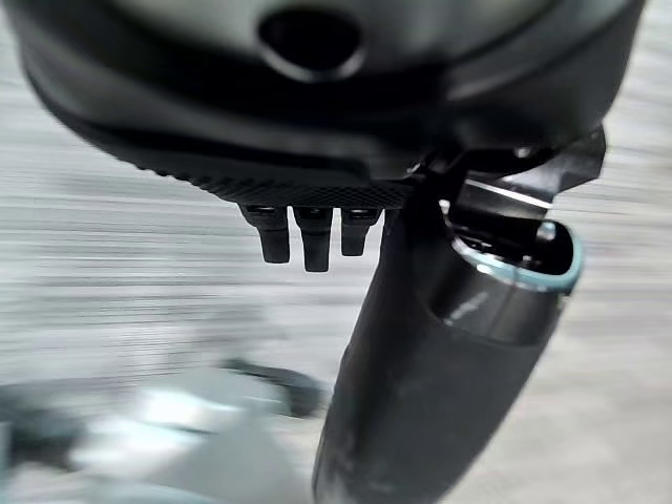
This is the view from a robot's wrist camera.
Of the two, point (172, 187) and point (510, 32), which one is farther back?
Point (172, 187)
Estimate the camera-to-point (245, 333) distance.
53.9cm
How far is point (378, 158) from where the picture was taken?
6.3cm
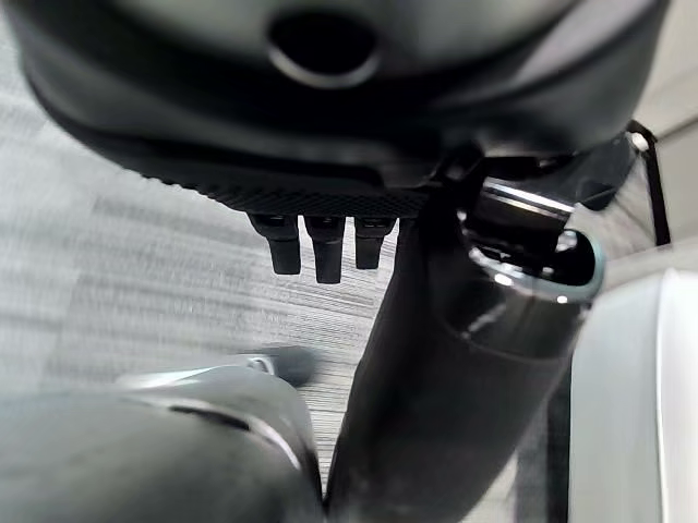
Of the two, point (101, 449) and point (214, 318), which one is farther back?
Point (214, 318)
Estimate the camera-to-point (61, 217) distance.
50.9cm
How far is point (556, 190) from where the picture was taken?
6.4cm
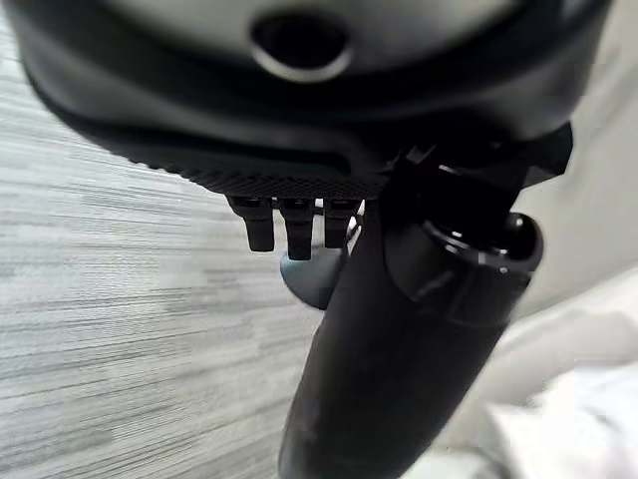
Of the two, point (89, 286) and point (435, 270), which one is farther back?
Point (89, 286)
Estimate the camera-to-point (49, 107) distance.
5.7cm
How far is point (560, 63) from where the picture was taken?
5.0cm
